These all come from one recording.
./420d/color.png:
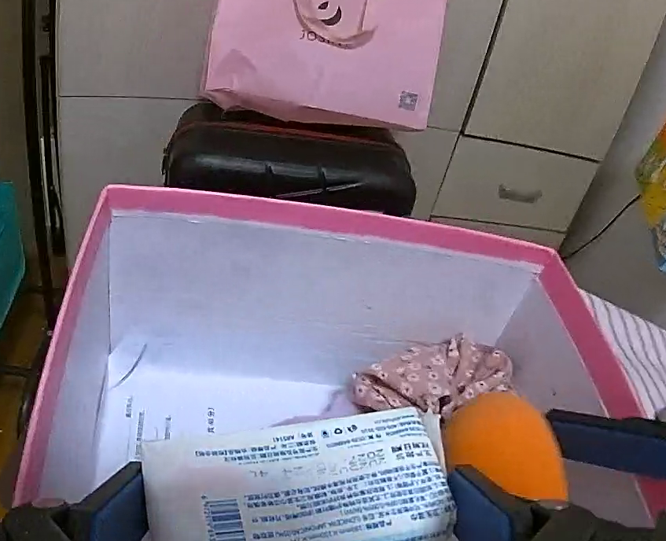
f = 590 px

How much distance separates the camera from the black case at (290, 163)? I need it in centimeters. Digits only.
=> 77.6
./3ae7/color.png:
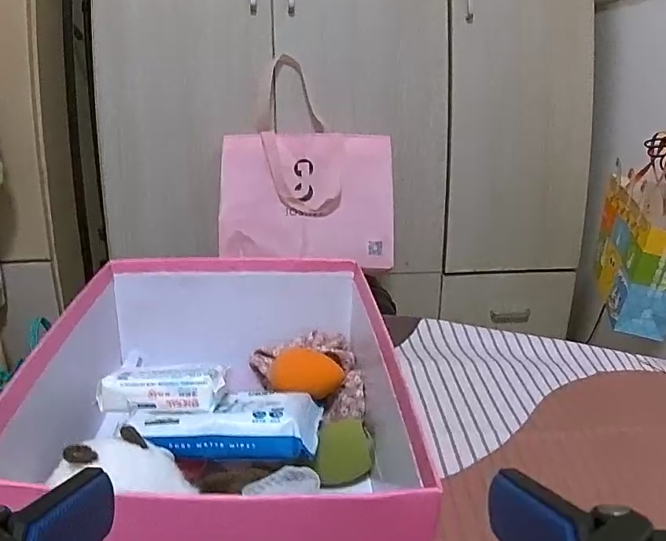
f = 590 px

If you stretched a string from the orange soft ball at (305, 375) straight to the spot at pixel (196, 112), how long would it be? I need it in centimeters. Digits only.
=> 81.4
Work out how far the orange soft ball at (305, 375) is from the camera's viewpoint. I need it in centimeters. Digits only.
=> 39.2
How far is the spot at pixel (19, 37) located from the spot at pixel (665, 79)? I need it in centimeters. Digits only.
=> 129.7
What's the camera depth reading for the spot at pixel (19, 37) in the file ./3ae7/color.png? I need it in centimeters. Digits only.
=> 106.5
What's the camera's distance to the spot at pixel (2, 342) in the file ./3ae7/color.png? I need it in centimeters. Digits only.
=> 127.3
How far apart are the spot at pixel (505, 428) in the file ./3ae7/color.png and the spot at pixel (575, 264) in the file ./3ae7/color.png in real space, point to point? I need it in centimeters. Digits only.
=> 97.3
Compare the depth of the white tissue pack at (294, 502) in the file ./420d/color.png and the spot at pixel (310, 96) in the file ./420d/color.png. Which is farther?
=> spot at pixel (310, 96) in the file ./420d/color.png
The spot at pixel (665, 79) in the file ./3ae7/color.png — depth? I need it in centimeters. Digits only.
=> 93.5
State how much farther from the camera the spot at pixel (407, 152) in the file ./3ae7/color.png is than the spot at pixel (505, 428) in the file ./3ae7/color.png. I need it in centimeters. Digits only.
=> 72.2
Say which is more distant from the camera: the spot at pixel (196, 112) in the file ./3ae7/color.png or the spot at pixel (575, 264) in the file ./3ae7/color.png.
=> spot at pixel (575, 264) in the file ./3ae7/color.png
